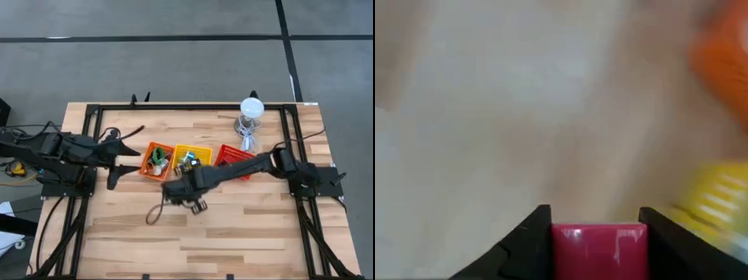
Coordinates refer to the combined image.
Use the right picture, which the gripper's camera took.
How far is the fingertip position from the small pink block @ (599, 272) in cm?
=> 2.9 cm
